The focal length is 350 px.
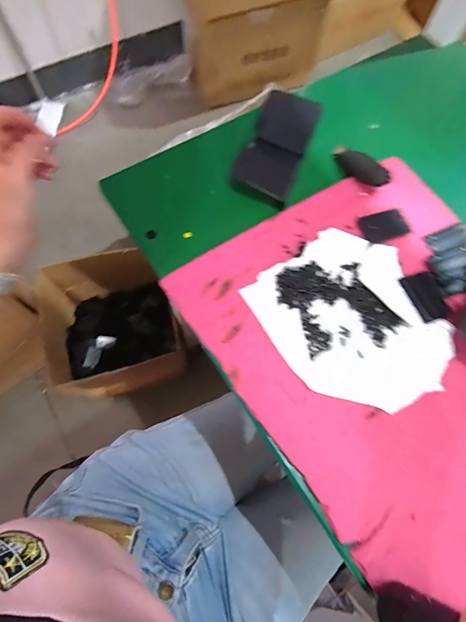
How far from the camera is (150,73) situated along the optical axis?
1.496 m

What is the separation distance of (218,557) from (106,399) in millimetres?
724

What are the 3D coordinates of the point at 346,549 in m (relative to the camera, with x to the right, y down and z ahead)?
(0.095, 0.199, 0.294)

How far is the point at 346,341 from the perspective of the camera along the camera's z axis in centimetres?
34.6

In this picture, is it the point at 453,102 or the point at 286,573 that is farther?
the point at 453,102

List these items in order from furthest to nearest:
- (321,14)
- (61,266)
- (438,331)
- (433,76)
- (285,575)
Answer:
(321,14), (61,266), (433,76), (285,575), (438,331)

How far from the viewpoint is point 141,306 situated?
3.734 feet

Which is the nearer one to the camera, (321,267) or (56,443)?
(321,267)

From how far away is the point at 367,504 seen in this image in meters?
0.298

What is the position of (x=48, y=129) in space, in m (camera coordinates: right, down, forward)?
(-0.753, -0.740, 1.432)

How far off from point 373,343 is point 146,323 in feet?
2.910

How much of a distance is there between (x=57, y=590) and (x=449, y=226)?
1.616ft

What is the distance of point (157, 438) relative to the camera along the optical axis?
1.710 feet

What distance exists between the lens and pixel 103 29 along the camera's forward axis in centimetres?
130.1

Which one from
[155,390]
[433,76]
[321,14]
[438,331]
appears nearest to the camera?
[438,331]

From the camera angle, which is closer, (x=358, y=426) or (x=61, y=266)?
(x=358, y=426)

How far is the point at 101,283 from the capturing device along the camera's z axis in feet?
3.521

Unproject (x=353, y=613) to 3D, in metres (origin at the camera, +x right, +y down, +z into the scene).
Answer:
(0.275, 0.689, 0.801)

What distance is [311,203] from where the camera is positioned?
40.7 centimetres

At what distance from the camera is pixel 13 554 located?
239mm

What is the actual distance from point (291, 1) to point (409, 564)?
169.2cm

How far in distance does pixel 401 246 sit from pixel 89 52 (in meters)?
1.567

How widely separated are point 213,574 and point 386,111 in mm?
707
